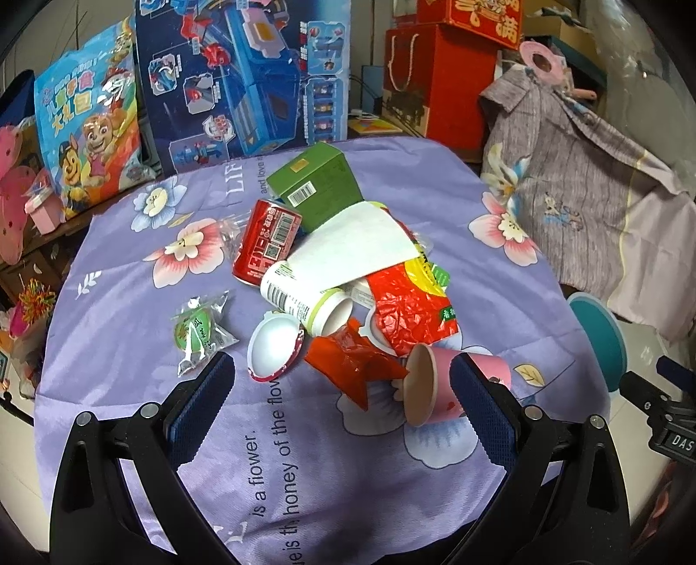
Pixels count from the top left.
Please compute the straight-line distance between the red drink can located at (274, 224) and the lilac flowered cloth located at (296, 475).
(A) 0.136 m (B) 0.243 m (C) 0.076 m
(B) 0.243 m
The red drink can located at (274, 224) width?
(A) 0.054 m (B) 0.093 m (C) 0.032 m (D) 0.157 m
(A) 0.054 m
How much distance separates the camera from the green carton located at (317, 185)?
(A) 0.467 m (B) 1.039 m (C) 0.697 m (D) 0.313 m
(D) 0.313 m
